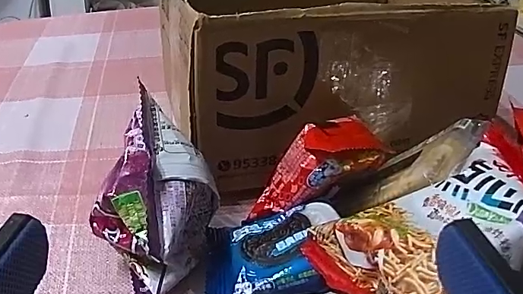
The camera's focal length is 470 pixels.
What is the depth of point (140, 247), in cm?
22.6
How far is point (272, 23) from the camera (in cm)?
28.3
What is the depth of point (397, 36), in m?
0.30
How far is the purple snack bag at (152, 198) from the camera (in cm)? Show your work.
True span ≈ 5.9 cm
Opposite edges: (104, 180), (209, 220)
Span in pixels = √((209 − 104)² + (220 − 180)²) = 112 px
Depth = focal length × true span / span in pixels = 470 × 5.9 / 112 = 24.8 cm
